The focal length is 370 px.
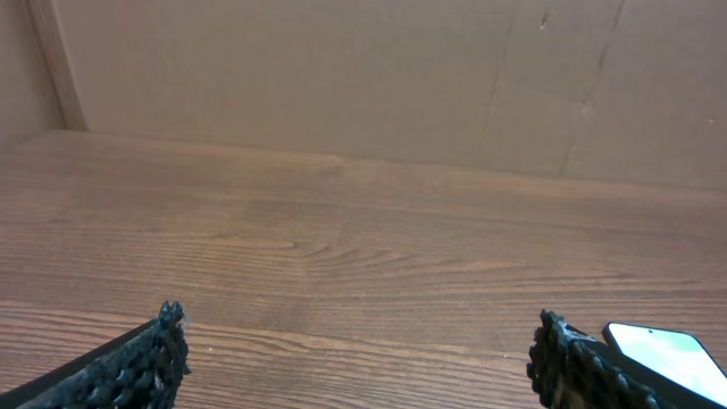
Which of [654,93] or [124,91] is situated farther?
[124,91]

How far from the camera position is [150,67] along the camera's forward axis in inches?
22.32

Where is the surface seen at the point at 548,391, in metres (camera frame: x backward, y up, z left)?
(-0.092, -0.047, -0.046)

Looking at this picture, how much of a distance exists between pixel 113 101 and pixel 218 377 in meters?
0.541

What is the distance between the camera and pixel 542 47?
52.4 centimetres

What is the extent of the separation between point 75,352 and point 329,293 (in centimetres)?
19.6

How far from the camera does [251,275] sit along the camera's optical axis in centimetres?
35.2

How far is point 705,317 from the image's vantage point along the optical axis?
1.143 ft

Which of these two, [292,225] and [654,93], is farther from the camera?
[654,93]

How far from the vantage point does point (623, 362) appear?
69 millimetres

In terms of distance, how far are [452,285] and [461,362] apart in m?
0.088

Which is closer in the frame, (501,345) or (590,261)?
(501,345)

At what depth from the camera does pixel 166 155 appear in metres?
0.570

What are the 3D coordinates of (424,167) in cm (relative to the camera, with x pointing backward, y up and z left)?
(-60.0, 6.1, -9.7)

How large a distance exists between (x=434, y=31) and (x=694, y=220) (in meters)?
0.452

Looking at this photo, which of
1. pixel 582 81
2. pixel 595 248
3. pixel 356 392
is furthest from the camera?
pixel 582 81

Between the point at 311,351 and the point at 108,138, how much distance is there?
21.73 inches

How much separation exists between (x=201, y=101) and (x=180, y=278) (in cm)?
35.1

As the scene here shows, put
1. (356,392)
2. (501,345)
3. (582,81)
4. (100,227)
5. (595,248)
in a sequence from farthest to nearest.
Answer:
(582,81) > (595,248) > (100,227) > (501,345) > (356,392)

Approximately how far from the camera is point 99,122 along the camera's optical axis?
0.615 metres

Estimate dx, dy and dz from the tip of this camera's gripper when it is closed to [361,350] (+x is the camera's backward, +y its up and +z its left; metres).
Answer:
(-0.194, -0.080, 0.001)

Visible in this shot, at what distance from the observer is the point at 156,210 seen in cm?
43.5

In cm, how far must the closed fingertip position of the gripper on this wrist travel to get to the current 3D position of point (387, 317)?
23.4

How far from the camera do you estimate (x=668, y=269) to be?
410 millimetres

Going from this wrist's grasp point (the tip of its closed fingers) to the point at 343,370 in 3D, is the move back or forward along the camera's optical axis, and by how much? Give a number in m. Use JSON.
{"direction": "forward", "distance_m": 0.177}

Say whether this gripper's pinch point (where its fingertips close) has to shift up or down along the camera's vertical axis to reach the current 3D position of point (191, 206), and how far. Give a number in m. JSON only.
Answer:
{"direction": "up", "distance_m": 0.033}

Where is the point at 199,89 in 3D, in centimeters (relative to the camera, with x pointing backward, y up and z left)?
(-57.9, 18.3, 26.0)
